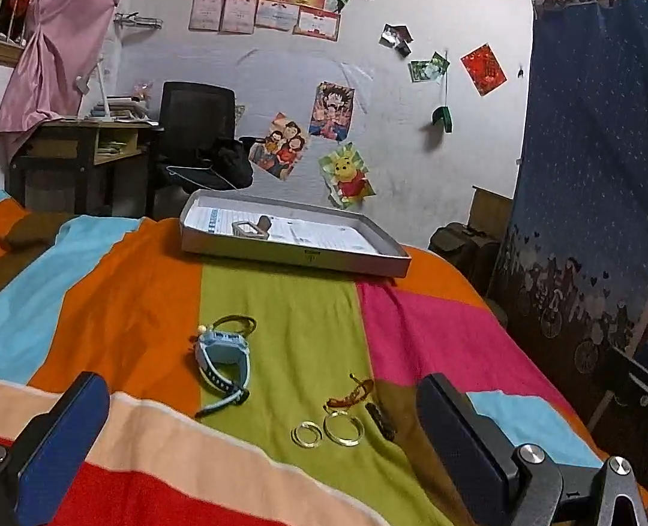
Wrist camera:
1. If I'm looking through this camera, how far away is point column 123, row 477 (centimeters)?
21.7
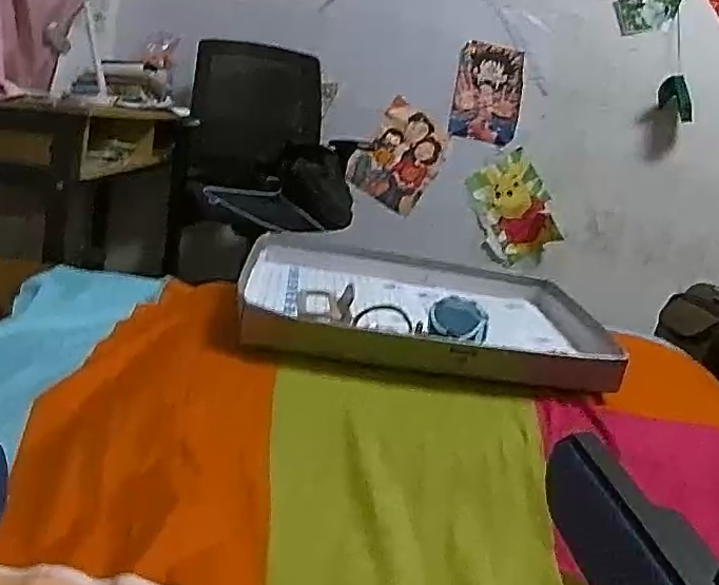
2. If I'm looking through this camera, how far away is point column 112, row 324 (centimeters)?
65.5
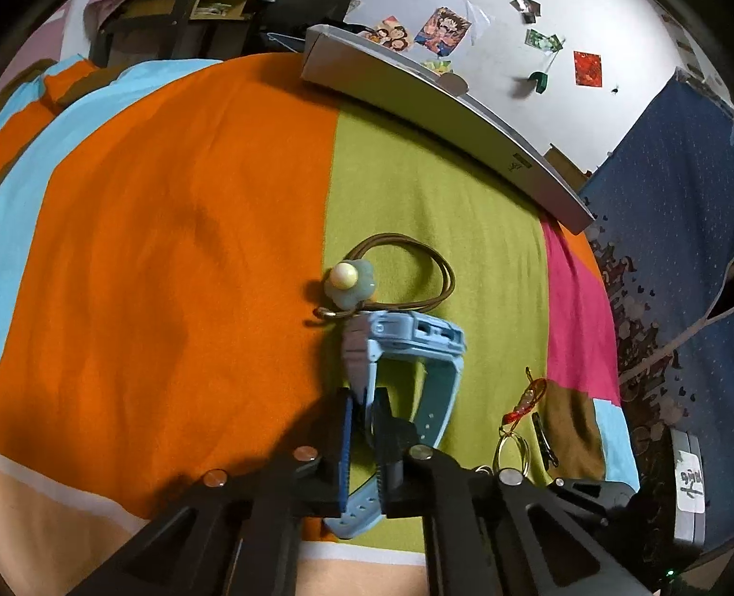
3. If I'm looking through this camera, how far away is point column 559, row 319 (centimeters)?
24.3
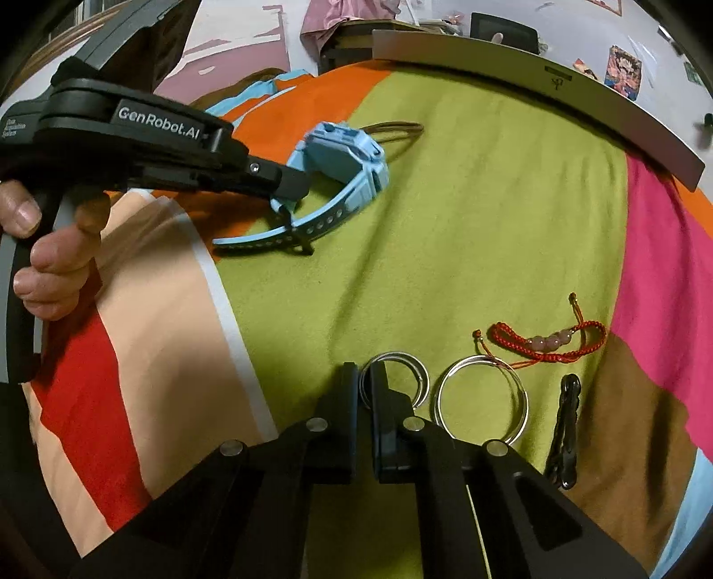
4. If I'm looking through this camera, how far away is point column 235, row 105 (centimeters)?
61.6
